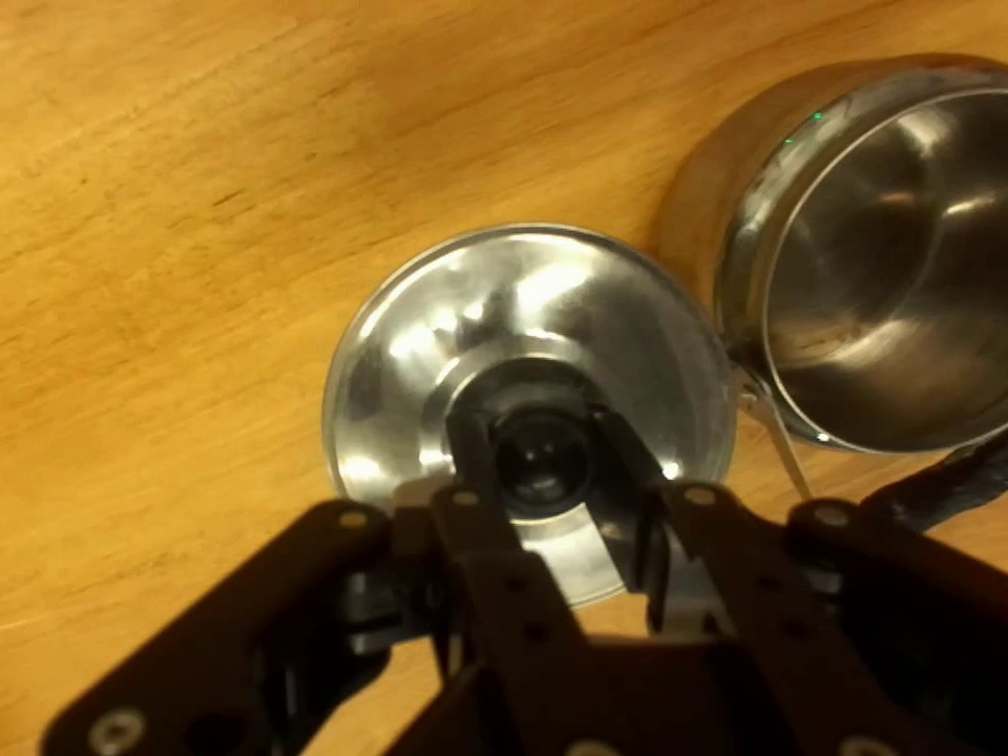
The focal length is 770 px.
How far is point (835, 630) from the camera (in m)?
0.09
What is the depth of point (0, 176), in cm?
25.8
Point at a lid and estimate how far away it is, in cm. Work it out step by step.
Position in the image: (525, 295)
Opposite edges: (328, 376), (720, 344)
Apparent size = sqrt((720 - 328)^2 + (376 - 344)^2) = 393 px
Real size ≈ 9.2 cm
Distance from the camera = focal length * real size / apparent size = 770 * 9.2 / 393 = 18.0 cm
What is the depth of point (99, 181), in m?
0.26
